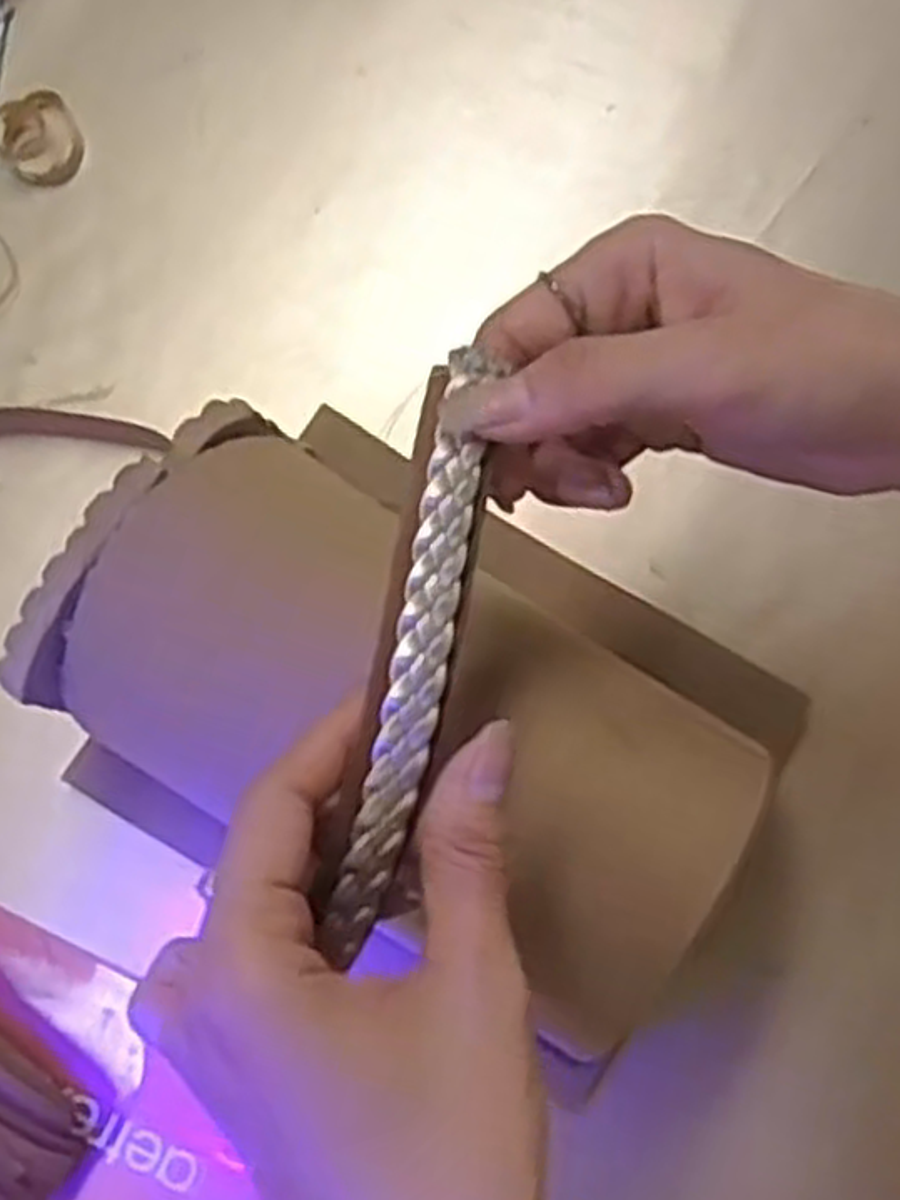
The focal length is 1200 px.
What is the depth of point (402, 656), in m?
0.27
